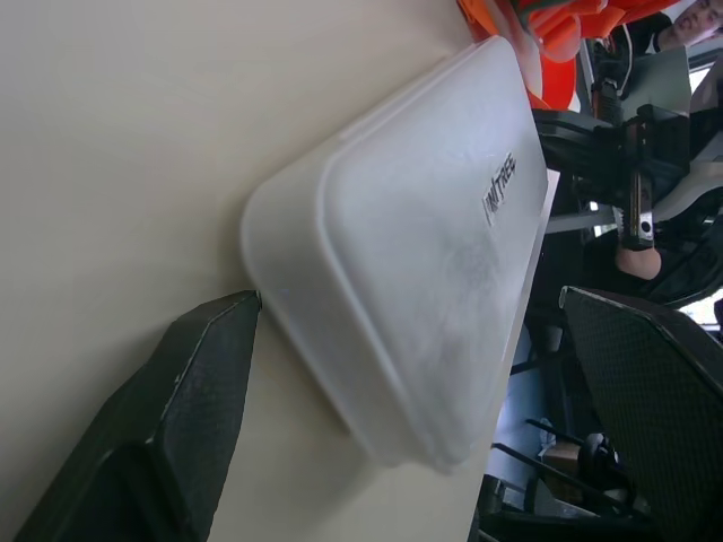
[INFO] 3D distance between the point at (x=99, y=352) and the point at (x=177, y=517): 34 mm
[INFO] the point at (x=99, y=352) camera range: 79 mm
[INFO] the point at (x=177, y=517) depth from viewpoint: 61 mm
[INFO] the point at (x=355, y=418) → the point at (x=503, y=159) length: 106 mm
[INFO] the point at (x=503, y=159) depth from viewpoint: 159 mm
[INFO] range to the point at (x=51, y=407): 72 mm
